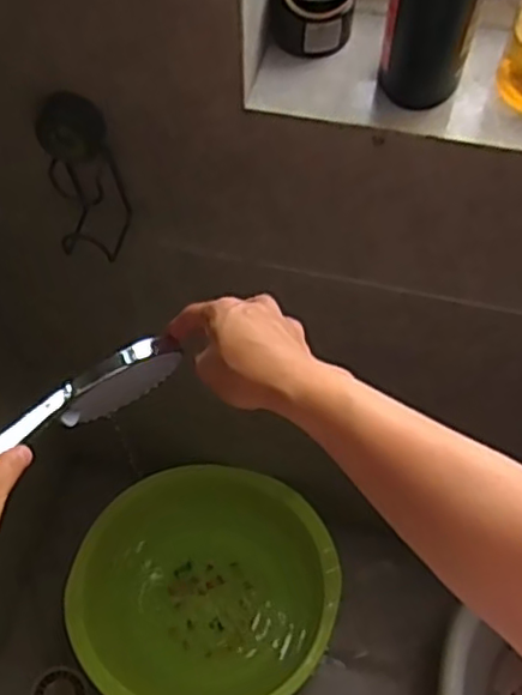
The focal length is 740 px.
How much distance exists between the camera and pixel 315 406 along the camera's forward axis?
41.5cm

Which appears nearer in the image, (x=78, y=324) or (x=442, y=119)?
(x=442, y=119)

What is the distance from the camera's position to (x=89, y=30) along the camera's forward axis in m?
0.608

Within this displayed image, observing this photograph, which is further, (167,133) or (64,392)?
(167,133)

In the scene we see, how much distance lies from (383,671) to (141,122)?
1.033 metres

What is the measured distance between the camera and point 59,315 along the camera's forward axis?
987 millimetres

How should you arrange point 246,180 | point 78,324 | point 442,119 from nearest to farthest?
1. point 442,119
2. point 246,180
3. point 78,324

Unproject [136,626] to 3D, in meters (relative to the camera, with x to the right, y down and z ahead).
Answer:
(-0.223, 0.499, 1.244)

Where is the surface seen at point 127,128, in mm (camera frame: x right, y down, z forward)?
(-121, -191, 692)

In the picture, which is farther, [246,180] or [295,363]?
[246,180]

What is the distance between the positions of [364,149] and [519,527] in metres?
0.386

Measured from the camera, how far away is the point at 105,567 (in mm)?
1224

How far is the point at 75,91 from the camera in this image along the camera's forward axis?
2.170 ft

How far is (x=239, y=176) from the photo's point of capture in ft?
2.316

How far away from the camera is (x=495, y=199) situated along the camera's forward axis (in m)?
0.654

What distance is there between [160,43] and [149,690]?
105.4 centimetres

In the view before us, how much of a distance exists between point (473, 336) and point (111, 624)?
0.797m

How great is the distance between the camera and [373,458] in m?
0.390

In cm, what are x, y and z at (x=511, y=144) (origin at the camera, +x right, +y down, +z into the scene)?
(18.7, -14.8, 60.9)

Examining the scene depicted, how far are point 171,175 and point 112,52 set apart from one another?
13.2cm

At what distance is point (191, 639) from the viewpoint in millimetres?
1299

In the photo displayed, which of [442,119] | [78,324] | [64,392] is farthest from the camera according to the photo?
[78,324]

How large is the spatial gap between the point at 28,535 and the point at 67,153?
2.914ft
